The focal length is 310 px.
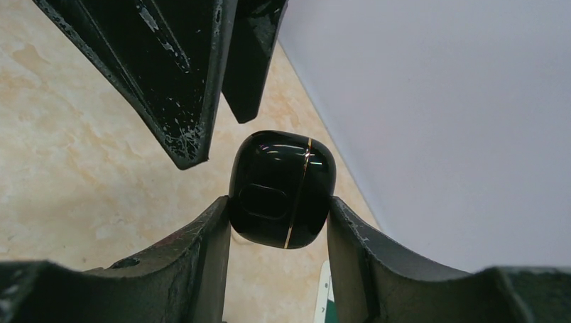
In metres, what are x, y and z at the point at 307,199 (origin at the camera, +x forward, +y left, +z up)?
(0.125, -0.009, -0.016)

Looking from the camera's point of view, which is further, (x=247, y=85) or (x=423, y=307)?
(x=247, y=85)

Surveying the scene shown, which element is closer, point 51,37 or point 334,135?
point 51,37

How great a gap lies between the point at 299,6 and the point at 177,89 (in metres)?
0.657

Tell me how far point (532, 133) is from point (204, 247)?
55.2cm

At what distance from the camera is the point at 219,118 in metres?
0.485

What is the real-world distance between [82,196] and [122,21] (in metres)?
0.290

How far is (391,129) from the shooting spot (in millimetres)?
600

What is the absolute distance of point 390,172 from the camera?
0.620 metres

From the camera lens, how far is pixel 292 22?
2.278 feet

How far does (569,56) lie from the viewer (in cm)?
41.9

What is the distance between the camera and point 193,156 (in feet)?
0.367

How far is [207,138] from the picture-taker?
0.359ft

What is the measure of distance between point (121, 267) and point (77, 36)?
0.231ft

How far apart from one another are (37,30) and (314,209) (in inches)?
16.86

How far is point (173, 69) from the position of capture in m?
0.100

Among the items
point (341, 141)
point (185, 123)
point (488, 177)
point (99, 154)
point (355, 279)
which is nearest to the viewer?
point (355, 279)

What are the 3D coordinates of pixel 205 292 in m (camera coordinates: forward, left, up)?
(0.089, 0.023, -0.038)

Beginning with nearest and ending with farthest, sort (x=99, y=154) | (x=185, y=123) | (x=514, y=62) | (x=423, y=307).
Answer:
(x=423, y=307)
(x=185, y=123)
(x=99, y=154)
(x=514, y=62)

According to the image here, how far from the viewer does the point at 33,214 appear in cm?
29.1

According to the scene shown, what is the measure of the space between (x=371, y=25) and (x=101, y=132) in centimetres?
49.5

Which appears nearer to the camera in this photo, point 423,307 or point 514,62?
point 423,307

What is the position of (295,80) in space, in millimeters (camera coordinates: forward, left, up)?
(664, -23, 175)
